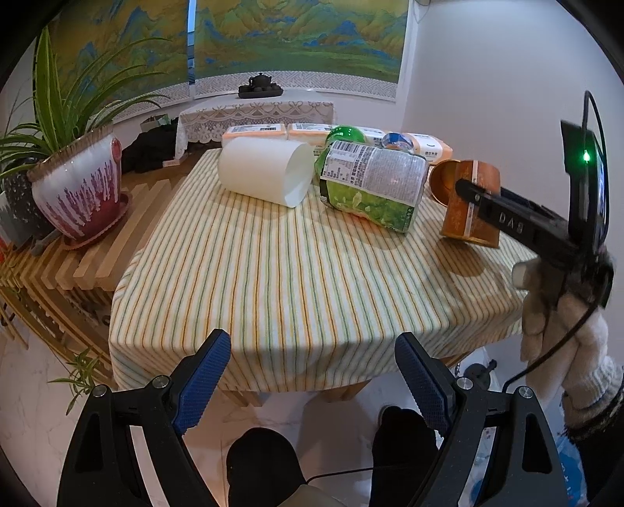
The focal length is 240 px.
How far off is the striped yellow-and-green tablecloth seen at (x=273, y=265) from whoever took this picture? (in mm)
204 millimeters
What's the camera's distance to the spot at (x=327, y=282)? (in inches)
7.7 inches
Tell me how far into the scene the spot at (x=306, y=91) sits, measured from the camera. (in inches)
50.8 inches
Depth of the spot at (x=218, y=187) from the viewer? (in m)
0.298 meters
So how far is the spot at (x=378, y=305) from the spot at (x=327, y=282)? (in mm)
45 millimeters
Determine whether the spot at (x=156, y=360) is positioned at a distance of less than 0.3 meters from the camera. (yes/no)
Yes
